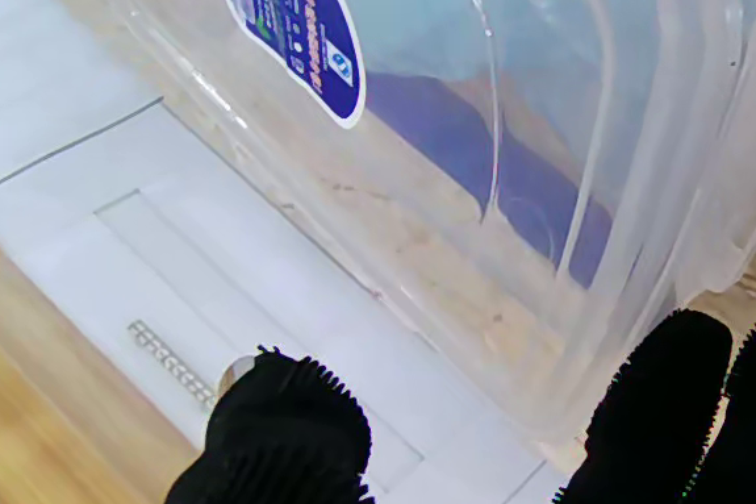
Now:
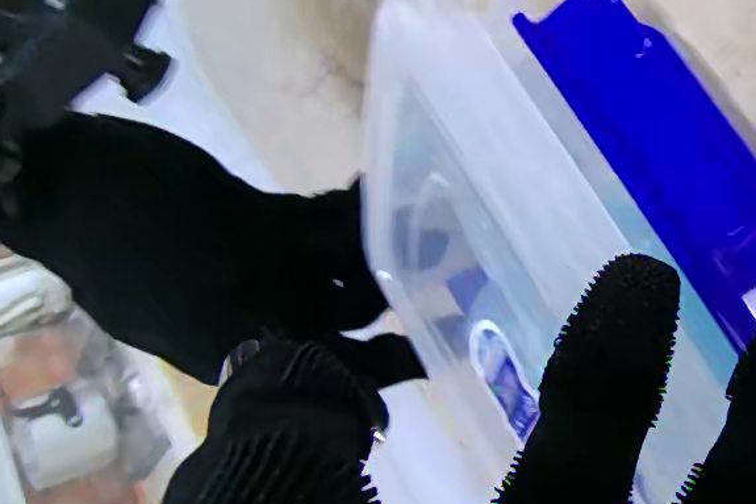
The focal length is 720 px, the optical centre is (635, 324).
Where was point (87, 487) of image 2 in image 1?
out of view
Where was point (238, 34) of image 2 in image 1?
out of view
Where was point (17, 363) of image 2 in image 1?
out of view
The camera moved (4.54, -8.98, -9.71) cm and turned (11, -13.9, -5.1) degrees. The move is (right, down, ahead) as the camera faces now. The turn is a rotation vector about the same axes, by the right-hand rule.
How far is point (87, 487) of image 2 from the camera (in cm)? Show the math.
Match in image 1: out of view, so can't triangulate
Depth ≈ 53.2 cm
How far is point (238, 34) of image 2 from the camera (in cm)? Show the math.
Match in image 1: out of view, so can't triangulate
Depth ≈ 64.8 cm
